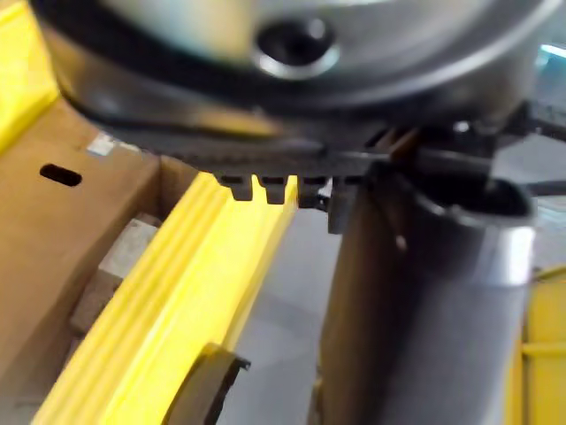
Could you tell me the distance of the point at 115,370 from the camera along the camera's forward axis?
7.53 inches

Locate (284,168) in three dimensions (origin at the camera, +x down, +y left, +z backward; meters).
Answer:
(-0.016, 0.003, -0.068)

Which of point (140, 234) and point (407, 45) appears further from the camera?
point (140, 234)

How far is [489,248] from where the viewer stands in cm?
4.5

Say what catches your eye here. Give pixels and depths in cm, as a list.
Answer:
- cardboard box (52, 240): 41.8 cm

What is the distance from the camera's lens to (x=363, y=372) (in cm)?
6.0

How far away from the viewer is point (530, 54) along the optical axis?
0.146 ft

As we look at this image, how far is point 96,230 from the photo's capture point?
42.5cm

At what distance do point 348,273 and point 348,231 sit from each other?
0.035 ft

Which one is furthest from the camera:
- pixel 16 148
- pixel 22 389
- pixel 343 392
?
pixel 16 148

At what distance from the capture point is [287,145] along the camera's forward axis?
5.5 centimetres

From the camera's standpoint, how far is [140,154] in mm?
483

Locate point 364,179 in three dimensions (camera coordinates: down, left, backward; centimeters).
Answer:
(-1.2, -1.7, -6.4)

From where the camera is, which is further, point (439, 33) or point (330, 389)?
point (330, 389)

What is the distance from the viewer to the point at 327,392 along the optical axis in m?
0.071

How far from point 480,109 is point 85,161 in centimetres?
60.4

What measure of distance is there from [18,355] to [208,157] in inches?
19.90

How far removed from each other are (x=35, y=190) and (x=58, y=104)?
20.2 centimetres
